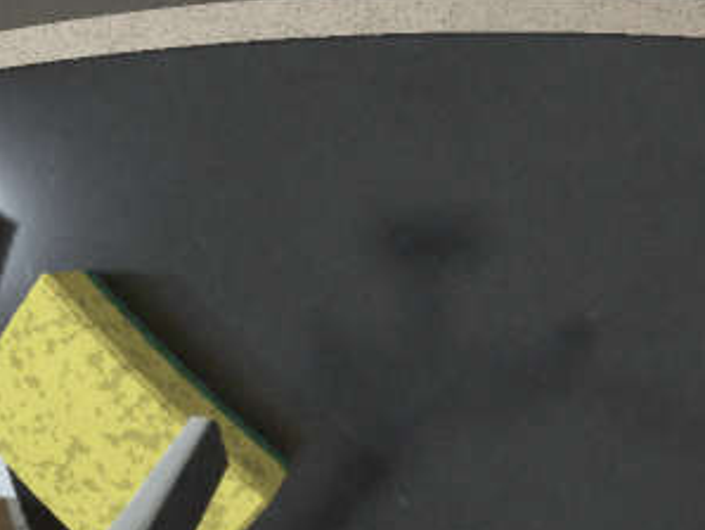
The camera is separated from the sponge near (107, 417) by 0.18 m.
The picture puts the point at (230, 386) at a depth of 0.20 m.
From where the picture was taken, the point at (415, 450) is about 0.20 m away.
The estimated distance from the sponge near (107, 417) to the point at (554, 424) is 0.13 m.
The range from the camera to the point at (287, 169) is 0.20 m.
